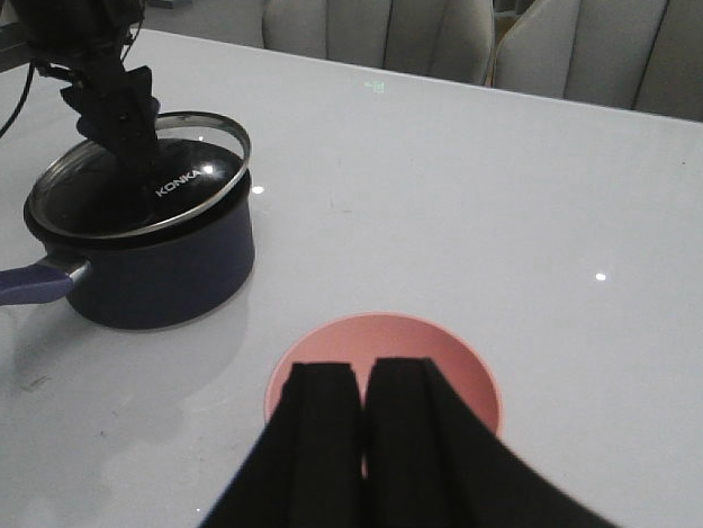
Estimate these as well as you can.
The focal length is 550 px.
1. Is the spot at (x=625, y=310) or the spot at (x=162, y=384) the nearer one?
The spot at (x=162, y=384).
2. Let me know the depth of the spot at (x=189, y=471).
345 millimetres.
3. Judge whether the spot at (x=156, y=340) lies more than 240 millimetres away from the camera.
Yep.
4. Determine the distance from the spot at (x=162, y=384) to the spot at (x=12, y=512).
112 millimetres.
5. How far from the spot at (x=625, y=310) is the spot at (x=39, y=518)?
438 millimetres.
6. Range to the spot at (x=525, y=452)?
355 millimetres.
